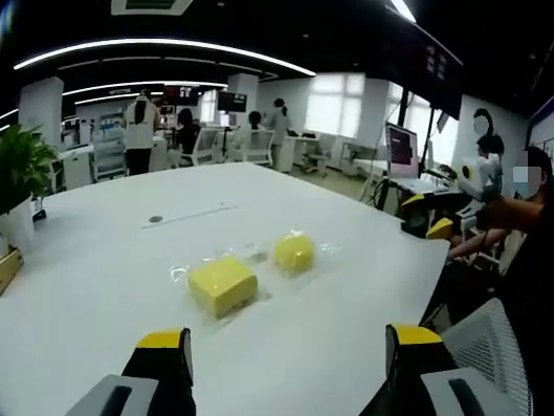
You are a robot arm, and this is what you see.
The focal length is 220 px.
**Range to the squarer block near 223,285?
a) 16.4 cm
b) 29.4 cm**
b

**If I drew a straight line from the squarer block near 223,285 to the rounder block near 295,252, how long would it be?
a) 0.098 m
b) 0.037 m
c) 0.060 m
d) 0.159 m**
d

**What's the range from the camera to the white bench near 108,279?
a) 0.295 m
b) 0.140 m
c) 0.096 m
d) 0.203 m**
a

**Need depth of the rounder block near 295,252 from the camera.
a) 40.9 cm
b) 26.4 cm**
a

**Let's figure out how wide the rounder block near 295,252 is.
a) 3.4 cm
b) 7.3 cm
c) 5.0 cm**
b

